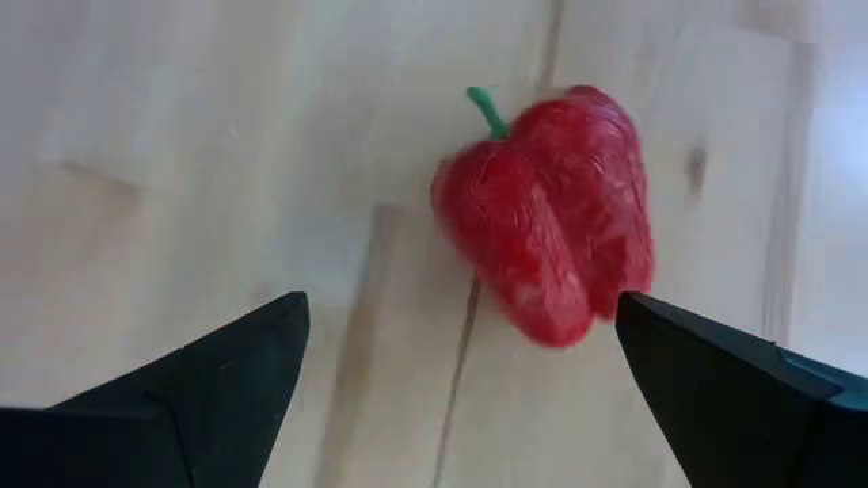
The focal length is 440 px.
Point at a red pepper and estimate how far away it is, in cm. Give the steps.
Pixel: (540, 191)
Edge pixels: (540, 104), (544, 345)
Span in the image = √((544 - 540)² + (345 - 104)²) = 241 px
Physical span ≈ 7.3 cm
Distance = focal length × physical span / span in the image = 440 × 7.3 / 241 = 13.3 cm
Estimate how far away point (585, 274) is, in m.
0.130
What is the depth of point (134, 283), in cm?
16.8
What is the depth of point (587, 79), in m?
0.190
